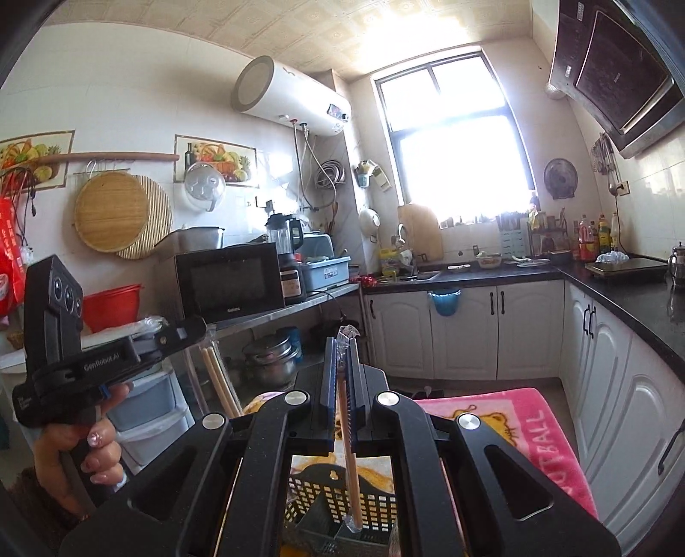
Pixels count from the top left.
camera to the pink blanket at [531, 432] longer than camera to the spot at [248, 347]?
no
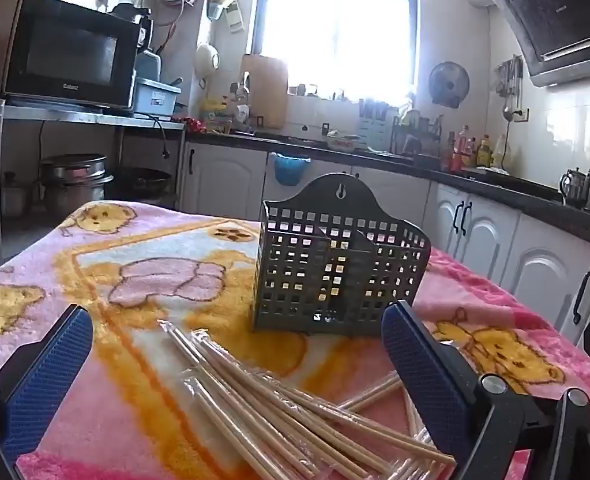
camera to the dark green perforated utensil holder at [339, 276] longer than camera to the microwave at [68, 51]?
no
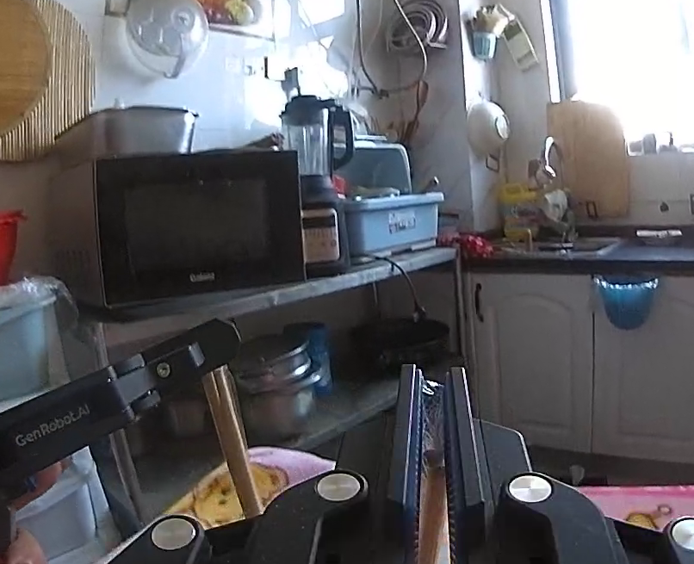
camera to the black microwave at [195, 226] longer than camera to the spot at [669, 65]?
no
